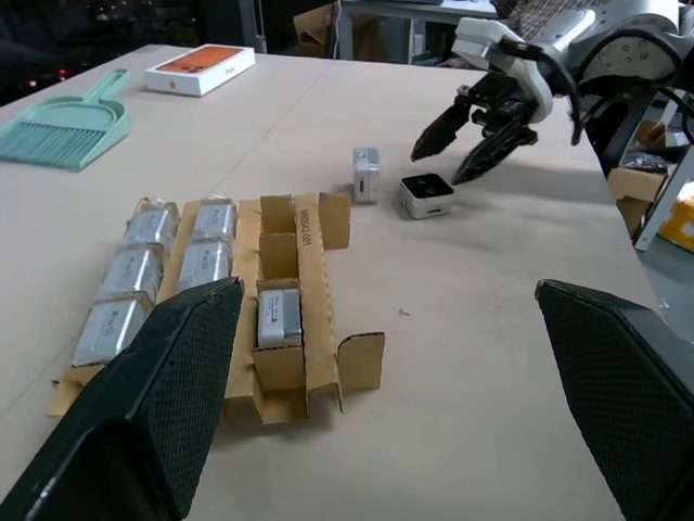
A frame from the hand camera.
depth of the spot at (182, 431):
67 mm.
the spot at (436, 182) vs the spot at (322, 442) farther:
The spot at (436, 182).
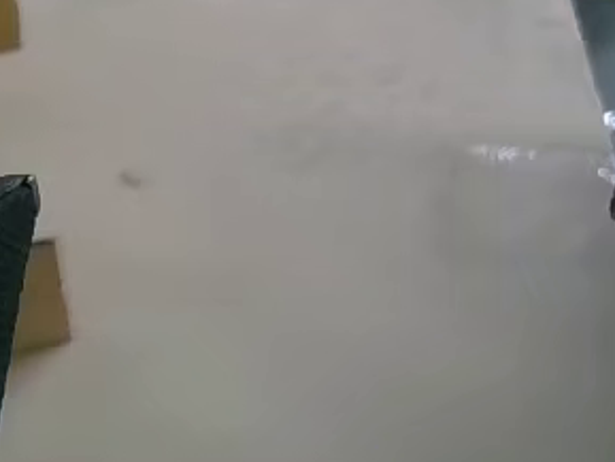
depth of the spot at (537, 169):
307 mm.
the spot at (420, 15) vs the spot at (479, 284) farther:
The spot at (420, 15).
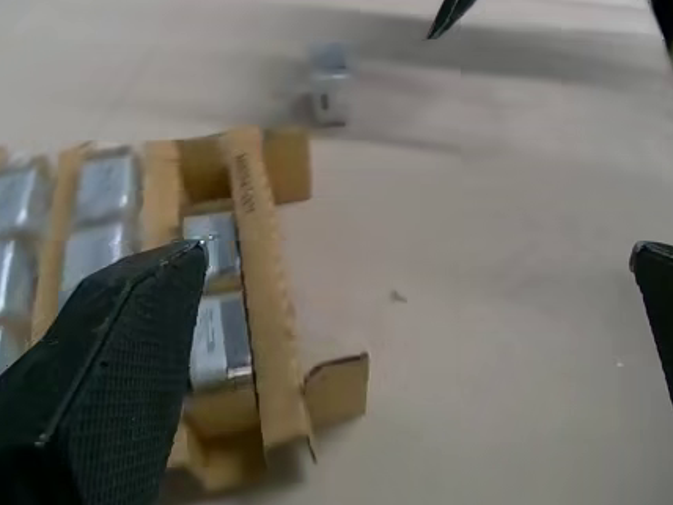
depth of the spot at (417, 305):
297 mm.
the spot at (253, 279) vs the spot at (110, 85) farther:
The spot at (110, 85).
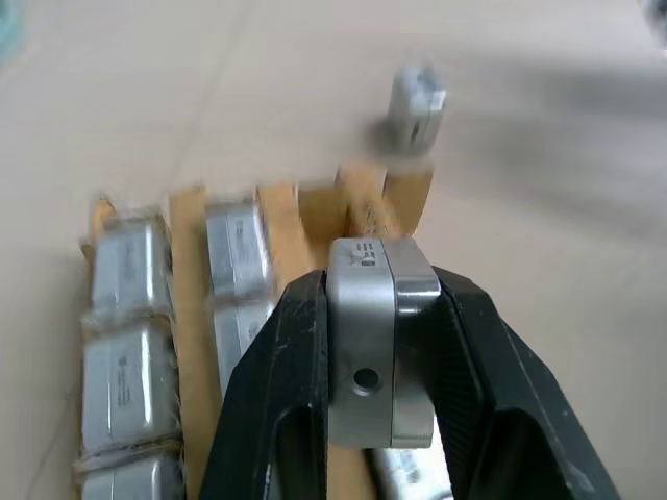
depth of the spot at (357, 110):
299 mm.
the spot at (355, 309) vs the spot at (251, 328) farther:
The spot at (251, 328).
